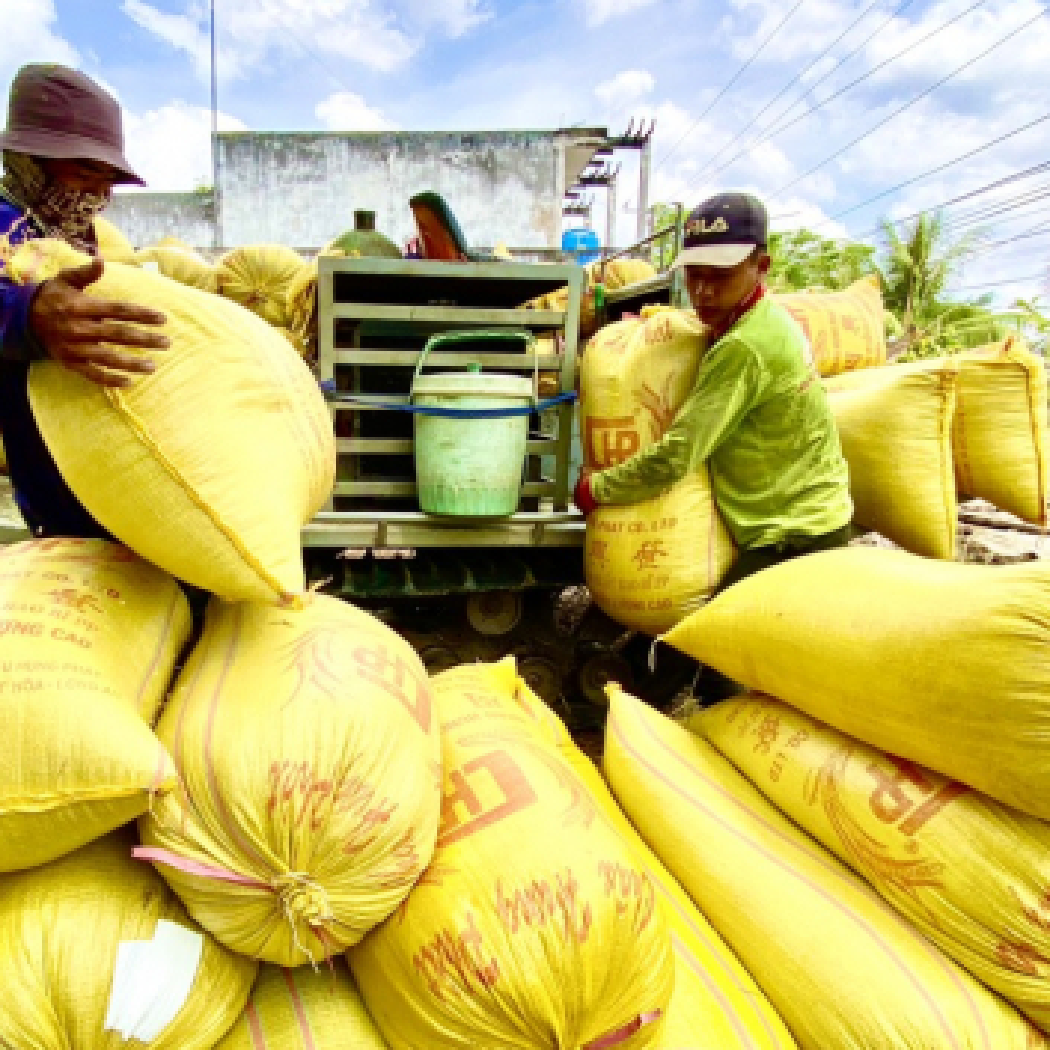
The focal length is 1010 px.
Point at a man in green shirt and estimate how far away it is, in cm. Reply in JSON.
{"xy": [745, 406], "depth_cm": 231.8}
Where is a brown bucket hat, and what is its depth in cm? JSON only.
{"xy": [63, 120], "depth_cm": 184.2}
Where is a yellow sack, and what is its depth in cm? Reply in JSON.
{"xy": [1018, 682], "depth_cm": 151.0}
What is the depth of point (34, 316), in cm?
154.5
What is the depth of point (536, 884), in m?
1.450
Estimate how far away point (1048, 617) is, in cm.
150.0
